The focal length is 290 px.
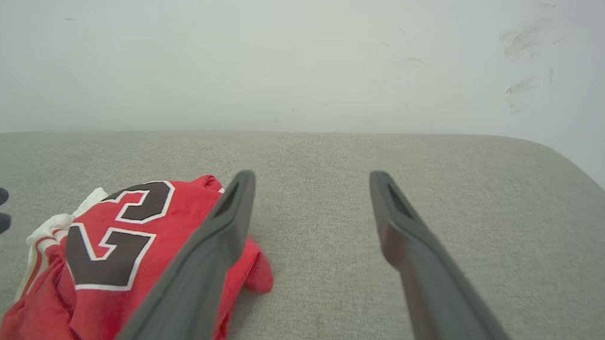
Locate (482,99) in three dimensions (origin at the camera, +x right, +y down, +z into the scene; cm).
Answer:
(35.4, -13.9, 55.2)

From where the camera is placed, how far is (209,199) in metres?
0.219

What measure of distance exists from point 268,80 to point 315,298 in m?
0.449

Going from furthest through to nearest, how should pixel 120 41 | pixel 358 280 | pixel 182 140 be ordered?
pixel 120 41, pixel 182 140, pixel 358 280

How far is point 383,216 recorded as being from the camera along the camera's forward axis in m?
0.086

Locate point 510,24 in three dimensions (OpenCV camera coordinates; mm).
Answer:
(356, -251, 471)

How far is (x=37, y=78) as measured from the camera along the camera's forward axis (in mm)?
618

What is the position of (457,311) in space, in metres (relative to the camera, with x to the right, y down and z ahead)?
(0.032, 0.029, 0.059)

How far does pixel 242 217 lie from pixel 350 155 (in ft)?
1.024

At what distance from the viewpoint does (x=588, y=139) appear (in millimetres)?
571

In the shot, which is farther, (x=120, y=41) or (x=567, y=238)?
(x=120, y=41)

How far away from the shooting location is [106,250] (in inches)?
6.86

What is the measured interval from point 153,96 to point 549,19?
759 millimetres

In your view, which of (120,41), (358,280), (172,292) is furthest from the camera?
(120,41)

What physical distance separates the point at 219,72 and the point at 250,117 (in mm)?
110

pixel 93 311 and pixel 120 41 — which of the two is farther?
pixel 120 41

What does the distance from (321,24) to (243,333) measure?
48.4cm

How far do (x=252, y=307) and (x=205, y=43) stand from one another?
0.489 metres

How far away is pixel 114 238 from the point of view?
181 mm

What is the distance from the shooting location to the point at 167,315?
61mm

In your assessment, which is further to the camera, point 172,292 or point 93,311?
point 93,311

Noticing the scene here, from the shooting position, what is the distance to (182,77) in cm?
58.5

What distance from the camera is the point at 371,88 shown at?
0.562m
